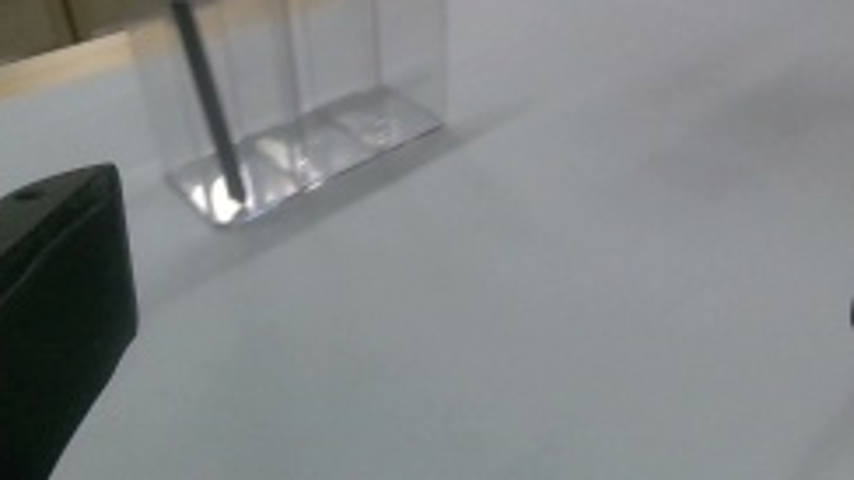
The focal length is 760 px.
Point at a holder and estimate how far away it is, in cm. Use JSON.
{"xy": [316, 5], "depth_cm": 29.2}
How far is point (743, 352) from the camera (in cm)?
25.1
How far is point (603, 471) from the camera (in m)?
0.216
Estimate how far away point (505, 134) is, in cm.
36.8
